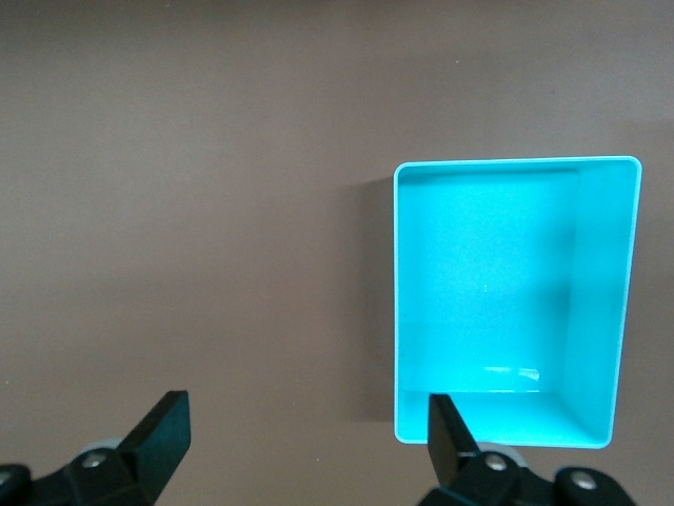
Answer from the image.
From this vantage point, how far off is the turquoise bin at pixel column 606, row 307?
approx. 44.4 centimetres
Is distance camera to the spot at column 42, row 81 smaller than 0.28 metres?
no
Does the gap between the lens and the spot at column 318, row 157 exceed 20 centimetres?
yes
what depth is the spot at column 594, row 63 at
approx. 47.1 centimetres
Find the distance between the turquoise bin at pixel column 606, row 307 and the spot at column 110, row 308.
approx. 63.9 centimetres
